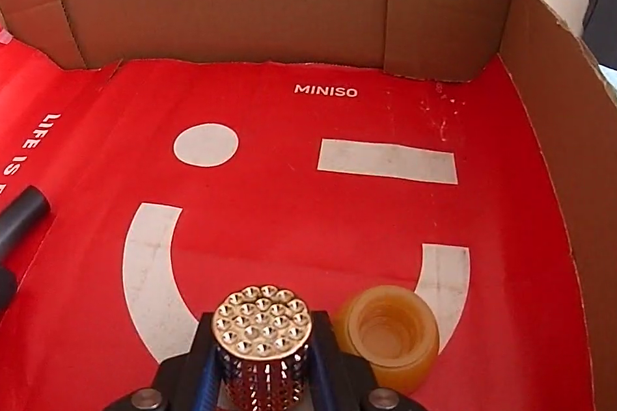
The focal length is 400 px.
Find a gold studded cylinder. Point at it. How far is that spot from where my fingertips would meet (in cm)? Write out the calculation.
Where the fingertips would meet: at (265, 333), depth ≈ 12.9 cm
Gold studded cylinder: at (262, 325), depth ≈ 9.8 cm
Forward = object depth - fingertip depth = 9.8 - 12.9 = -3.1 cm
Right of the fingertips ≈ -0.1 cm
Down from the fingertips ≈ -1.1 cm
Total distance = sqrt(forward^2 + right^2 + down^2) = sqrt((-3.1)^2 + (-0.1)^2 + (-1.1)^2) = 3.3 cm
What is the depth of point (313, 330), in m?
0.10
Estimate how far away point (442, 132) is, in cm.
18.6
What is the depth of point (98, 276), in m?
0.15
